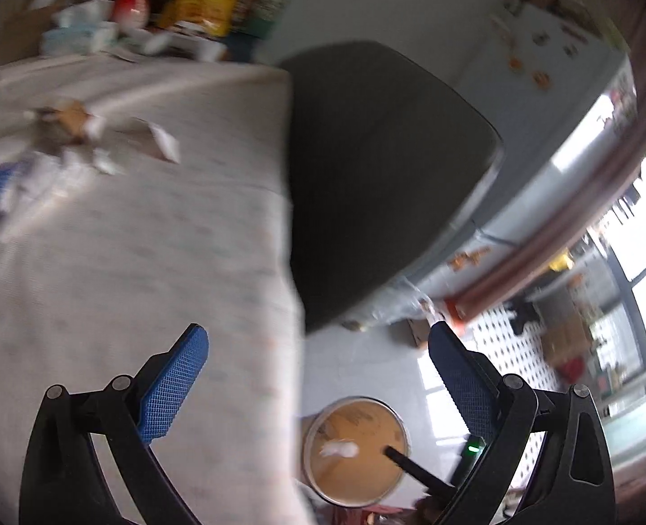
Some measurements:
At what distance from the camera does the surface at [204, 82] appear? 29 centimeters
I'd like to know the distance between the surface at [511, 362] and the surface at [330, 240]. 177 centimeters
Give me the depth of the surface at [382, 152]. 40 centimeters
How much distance separates the camera from the surface at [229, 217]? 21 centimeters
Which has the larger depth value, the surface at [511, 362] or the surface at [330, 240]? The surface at [511, 362]
